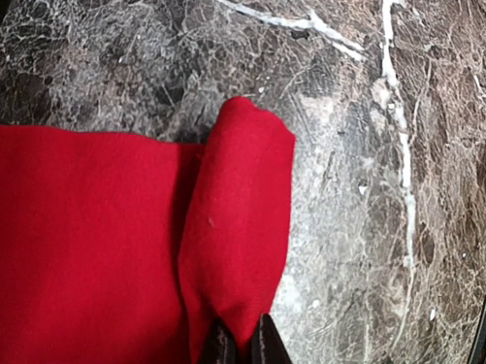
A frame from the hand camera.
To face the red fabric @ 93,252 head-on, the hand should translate 44 mm to the left and 20 mm up.
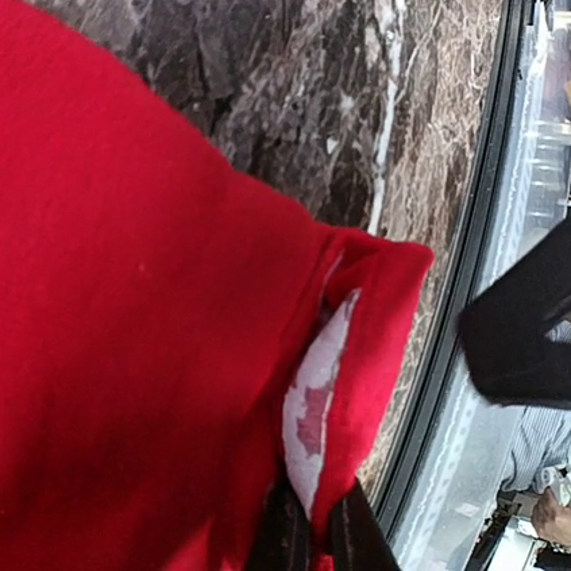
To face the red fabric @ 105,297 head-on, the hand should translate 26 mm to the left and 58 mm up.
